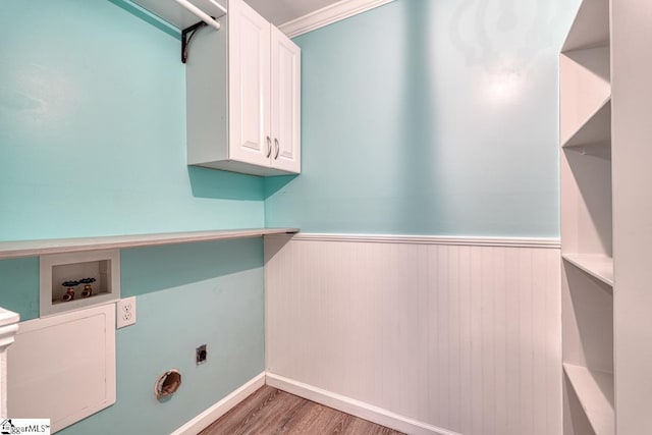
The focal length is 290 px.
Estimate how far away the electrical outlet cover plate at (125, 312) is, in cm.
131.6
